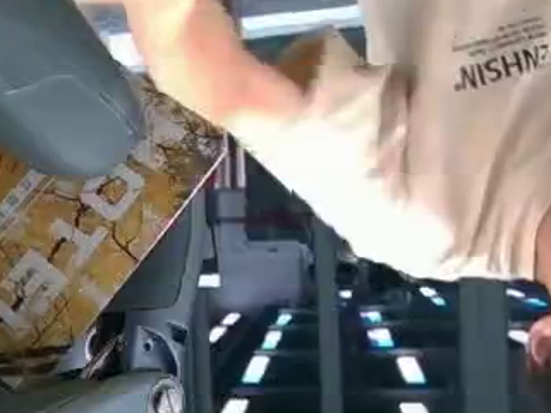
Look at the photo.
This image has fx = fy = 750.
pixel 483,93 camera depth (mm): 736
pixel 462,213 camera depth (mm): 738
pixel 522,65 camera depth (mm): 732
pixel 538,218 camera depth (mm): 717
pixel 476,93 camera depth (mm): 737
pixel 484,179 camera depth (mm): 733
